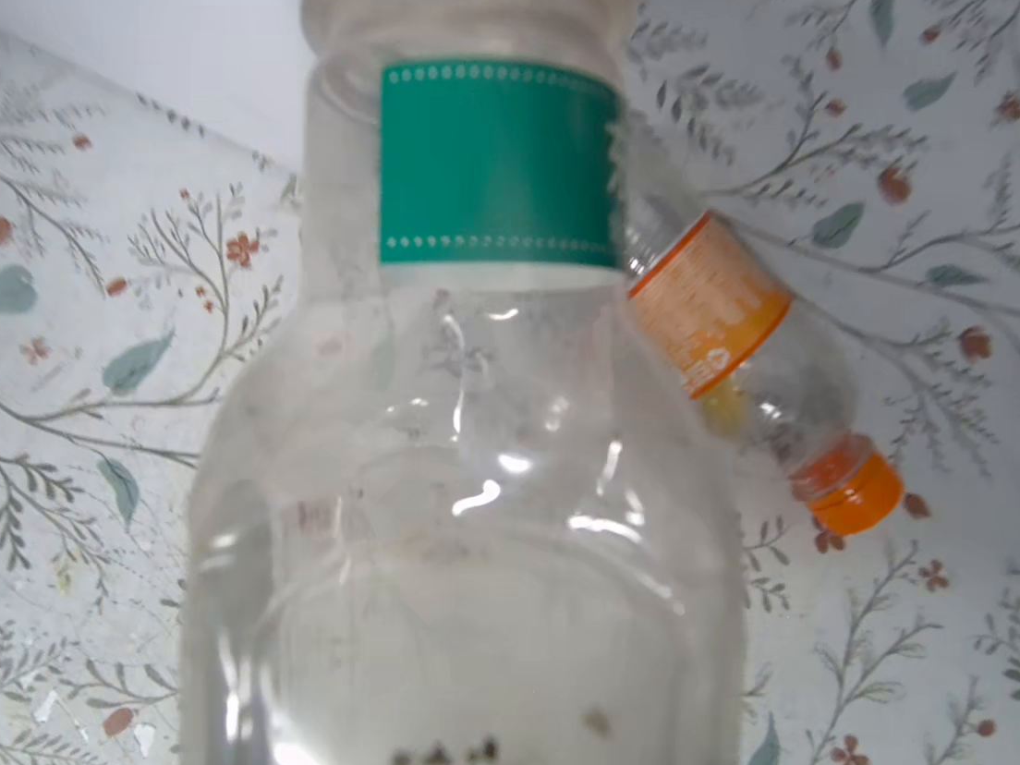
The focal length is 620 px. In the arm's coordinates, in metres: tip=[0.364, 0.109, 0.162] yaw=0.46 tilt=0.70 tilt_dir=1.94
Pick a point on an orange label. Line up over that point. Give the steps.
Orange label: pixel (713, 303)
Spot straight below the gripper: (420, 603)
Offset right in the picture ≈ 0.093 m
Offset up in the picture ≈ 0.093 m
Picture right, in the arm's axes = (cos(yaw), sin(yaw)) = (cos(0.46), sin(0.46)) = (0.896, 0.444)
Picture up, in the arm's axes = (-sin(yaw), cos(yaw)) = (-0.444, 0.896)
Move = offset right · picture right + offset up · picture up = 0.093 · (0.896, 0.444) + 0.093 · (-0.444, 0.896) = (0.042, 0.125) m
New position = tip + move = (0.364, 0.109) + (0.042, 0.125) = (0.406, 0.234) m
Length of the move = √(0.042² + 0.125²) = 0.132 m
Lined up already (within 0.02 m)? 0.132 ≥ 0.02, so no
